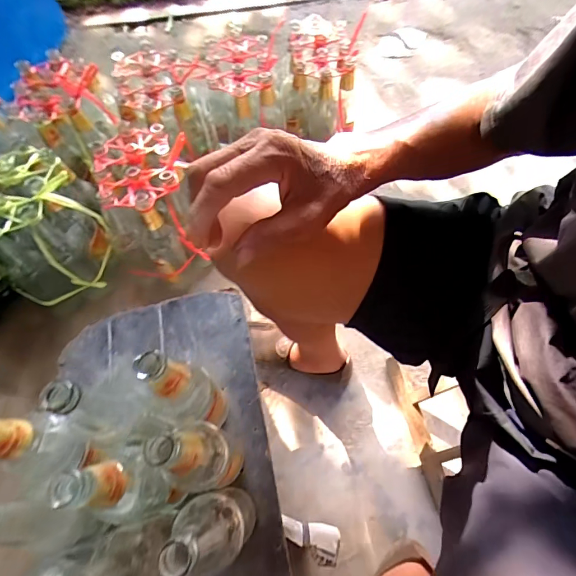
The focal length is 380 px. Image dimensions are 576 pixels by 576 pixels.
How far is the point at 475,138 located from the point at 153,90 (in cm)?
79.2

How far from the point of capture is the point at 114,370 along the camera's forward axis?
0.617 meters

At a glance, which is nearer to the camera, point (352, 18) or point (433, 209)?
point (433, 209)

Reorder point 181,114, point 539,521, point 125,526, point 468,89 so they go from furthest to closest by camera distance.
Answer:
point 468,89 > point 181,114 > point 125,526 > point 539,521

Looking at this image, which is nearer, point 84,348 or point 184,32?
point 84,348

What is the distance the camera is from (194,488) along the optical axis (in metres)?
0.398

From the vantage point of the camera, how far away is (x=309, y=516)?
2.346 ft

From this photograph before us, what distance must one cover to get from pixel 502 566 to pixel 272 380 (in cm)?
55.9

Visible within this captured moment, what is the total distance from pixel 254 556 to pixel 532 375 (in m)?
0.405

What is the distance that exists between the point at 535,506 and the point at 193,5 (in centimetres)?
178.1

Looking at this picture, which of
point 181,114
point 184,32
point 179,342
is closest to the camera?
point 179,342

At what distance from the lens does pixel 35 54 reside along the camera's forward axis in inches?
52.82

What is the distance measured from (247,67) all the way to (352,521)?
3.319 ft

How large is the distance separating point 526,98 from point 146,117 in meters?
0.792

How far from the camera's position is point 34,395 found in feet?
2.777

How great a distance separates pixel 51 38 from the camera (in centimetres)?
136.9

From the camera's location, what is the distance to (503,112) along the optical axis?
0.331 meters

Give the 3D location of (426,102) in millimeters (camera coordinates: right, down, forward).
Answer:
(482, -642, 1280)

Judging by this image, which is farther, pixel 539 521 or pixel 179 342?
pixel 179 342

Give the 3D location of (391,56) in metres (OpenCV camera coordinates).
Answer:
(0.373, -0.827, 1.331)

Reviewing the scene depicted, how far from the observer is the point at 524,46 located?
56.06 inches

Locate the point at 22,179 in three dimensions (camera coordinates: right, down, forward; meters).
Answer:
(-0.508, -0.209, 0.773)

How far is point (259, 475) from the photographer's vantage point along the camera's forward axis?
53.9 cm
